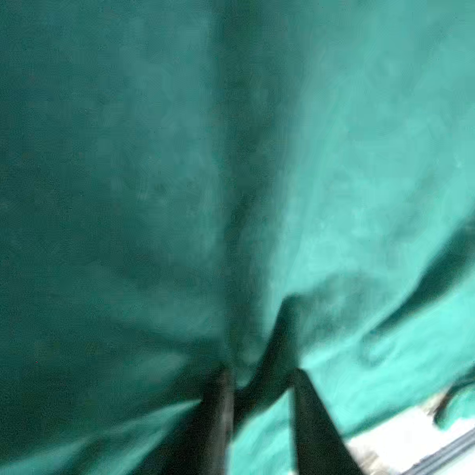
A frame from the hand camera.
Query: Alignment to the cloth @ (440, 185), two components please: lateral and vertical.
Result: Right: 2.5 inches / up: 2.4 inches.
Query: Forward gap along the gripper's axis between gripper tips and the cloth?
Result: About 1.0 inches.
